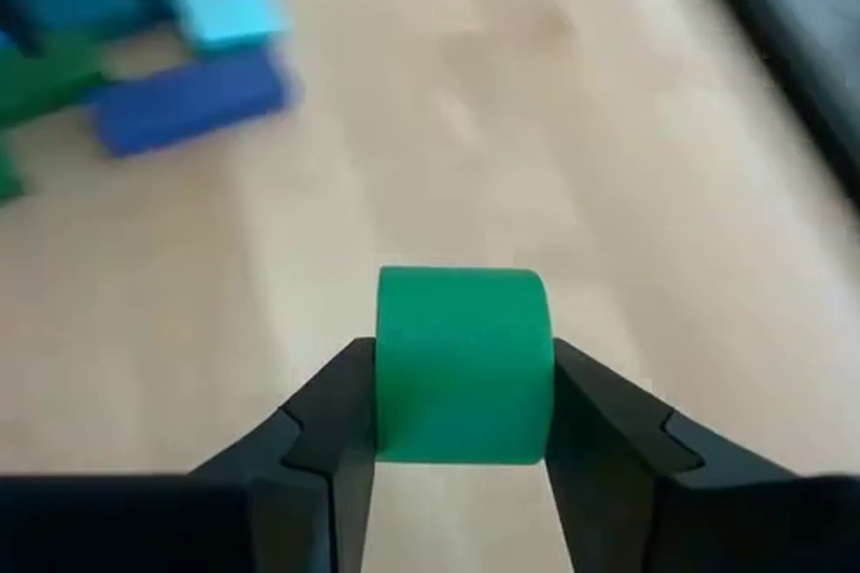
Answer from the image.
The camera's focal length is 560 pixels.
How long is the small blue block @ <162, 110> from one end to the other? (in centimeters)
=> 7.2
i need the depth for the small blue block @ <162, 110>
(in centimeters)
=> 21.1
